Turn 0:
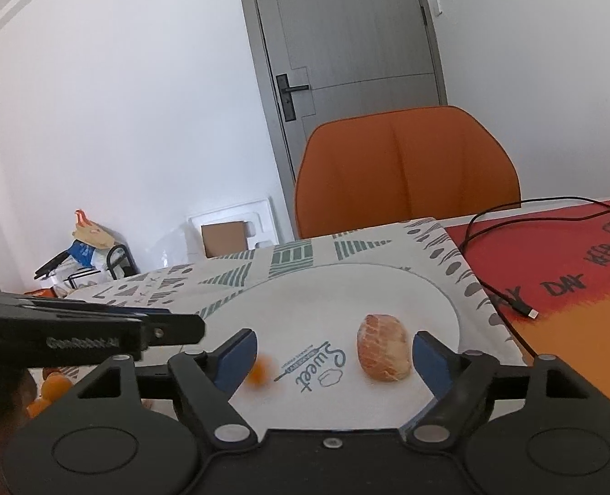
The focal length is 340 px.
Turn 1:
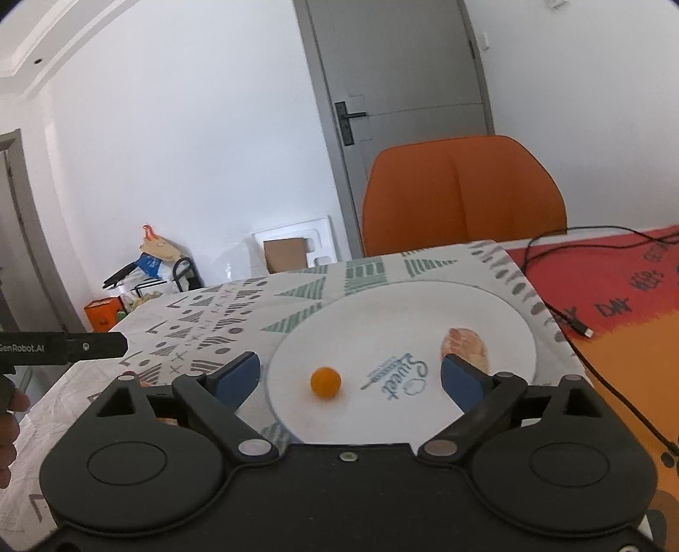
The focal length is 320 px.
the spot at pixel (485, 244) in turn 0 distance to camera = 14.7 inches.
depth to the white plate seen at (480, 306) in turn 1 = 10.4 inches.
